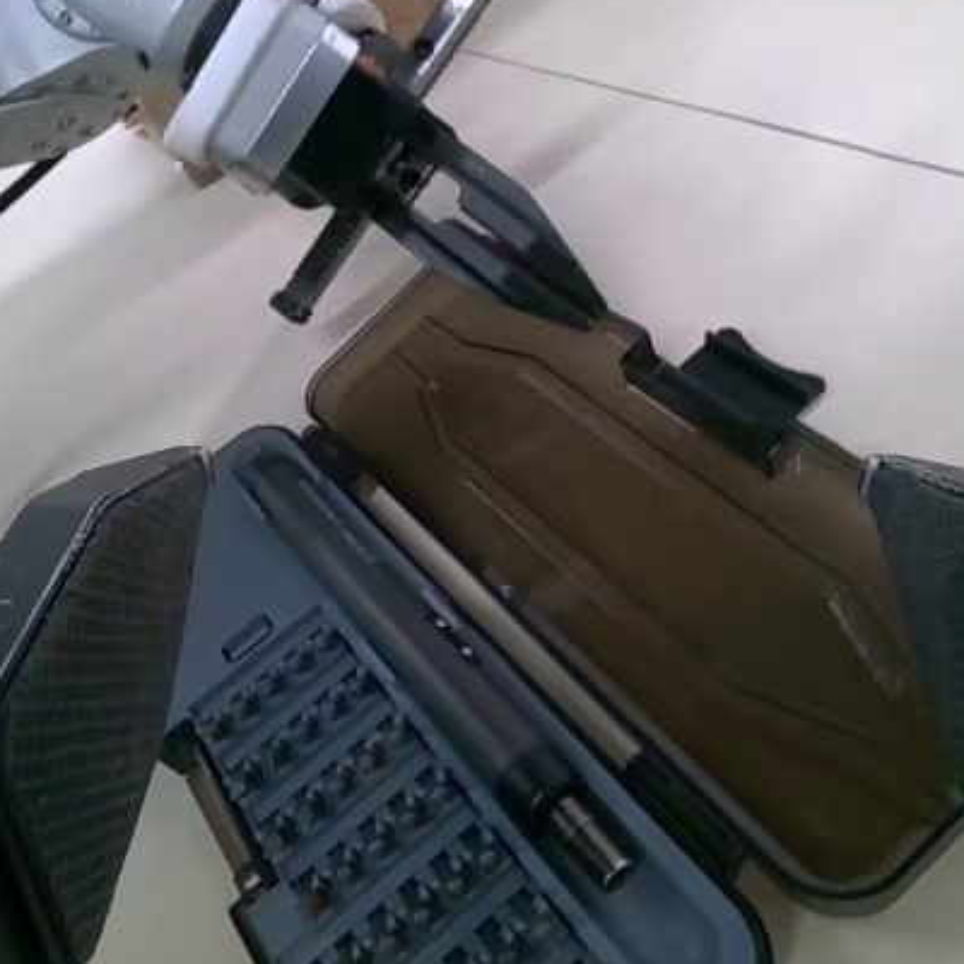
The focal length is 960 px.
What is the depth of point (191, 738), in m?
0.234
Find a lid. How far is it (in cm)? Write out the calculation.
Pixel: (707, 577)
Opposite edges: (572, 664), (806, 435)
Size in pixels = √((806 − 572)² + (664 − 435)²) = 327 px
Actual size ≈ 8.1 cm
Distance from the camera = focal length × actual size / size in pixels = 960 × 8.1 / 327 = 23.8 cm
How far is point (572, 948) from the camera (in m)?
0.176
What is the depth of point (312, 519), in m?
0.264
